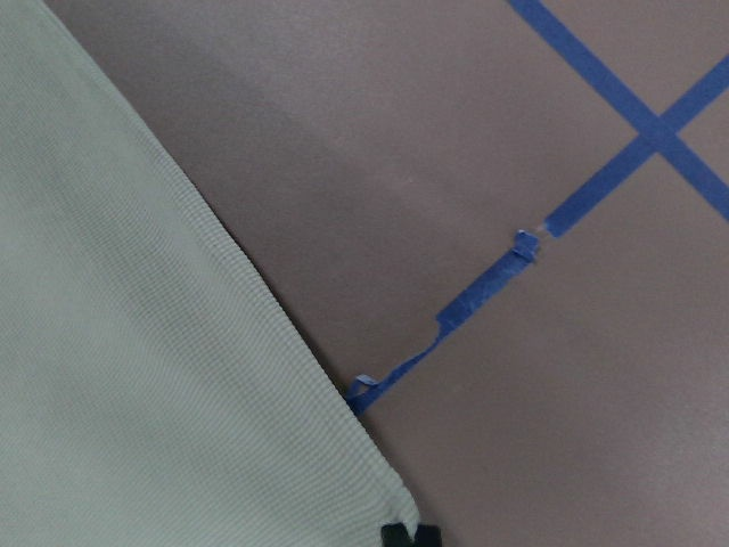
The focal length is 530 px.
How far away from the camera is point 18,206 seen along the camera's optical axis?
0.800 feet

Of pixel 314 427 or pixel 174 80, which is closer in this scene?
pixel 314 427

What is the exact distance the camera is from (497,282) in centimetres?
22.3

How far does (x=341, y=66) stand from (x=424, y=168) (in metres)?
0.061

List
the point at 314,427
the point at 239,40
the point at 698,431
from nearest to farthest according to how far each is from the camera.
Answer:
the point at 314,427 → the point at 698,431 → the point at 239,40

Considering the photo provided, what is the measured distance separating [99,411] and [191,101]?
144mm

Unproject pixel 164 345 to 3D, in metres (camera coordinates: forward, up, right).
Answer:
(0.214, -0.030, -0.082)

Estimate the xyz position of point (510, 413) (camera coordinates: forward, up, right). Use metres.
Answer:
(0.220, -0.059, 0.060)

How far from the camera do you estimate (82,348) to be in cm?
22.6

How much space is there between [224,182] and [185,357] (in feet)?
0.268

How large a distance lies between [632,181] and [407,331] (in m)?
0.113

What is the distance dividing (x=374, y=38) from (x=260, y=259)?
11.2 centimetres

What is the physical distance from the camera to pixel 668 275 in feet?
0.703

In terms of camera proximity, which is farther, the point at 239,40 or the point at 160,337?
the point at 239,40

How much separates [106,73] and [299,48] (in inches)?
3.76

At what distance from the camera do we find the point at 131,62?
0.253 m

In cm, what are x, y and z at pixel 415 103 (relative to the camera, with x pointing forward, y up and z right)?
(23.3, 7.5, 2.2)

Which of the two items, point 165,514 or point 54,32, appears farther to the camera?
point 54,32

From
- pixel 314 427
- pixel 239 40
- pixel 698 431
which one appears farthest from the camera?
pixel 239 40

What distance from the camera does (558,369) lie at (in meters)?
0.218

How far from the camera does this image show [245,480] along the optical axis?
20.1 cm

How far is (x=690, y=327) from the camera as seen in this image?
0.212 metres

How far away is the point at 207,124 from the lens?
0.806 ft
